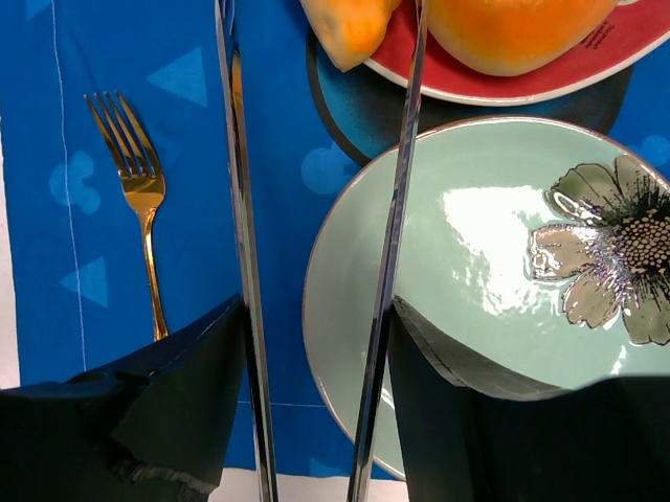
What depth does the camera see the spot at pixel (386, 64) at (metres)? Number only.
0.19
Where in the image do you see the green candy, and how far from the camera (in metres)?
Not in view.
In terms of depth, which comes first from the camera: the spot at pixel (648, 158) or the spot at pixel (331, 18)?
spot at pixel (331, 18)
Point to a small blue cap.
Not in this picture.
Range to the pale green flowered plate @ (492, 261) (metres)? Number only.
0.21
